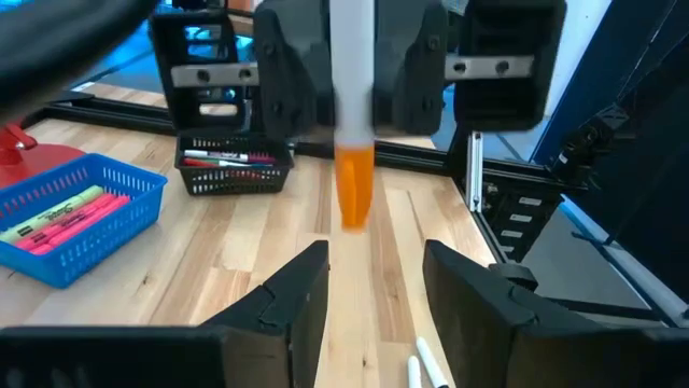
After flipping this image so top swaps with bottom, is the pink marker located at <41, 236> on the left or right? Left.
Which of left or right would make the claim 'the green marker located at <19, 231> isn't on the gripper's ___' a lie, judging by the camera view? Left.
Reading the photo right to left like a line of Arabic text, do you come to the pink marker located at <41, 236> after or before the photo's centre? After.
